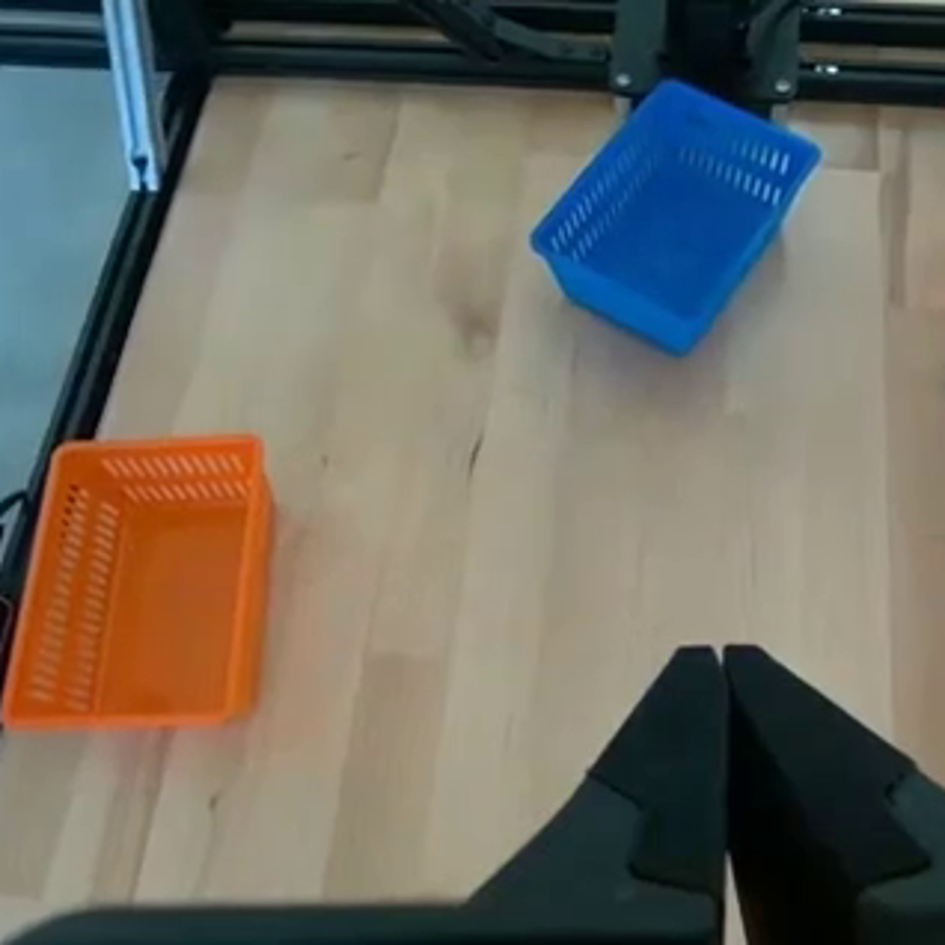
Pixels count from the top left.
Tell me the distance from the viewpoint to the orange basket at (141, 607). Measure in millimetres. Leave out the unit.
531
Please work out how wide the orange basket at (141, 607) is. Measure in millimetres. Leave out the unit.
116
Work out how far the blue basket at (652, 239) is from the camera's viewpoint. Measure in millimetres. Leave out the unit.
613
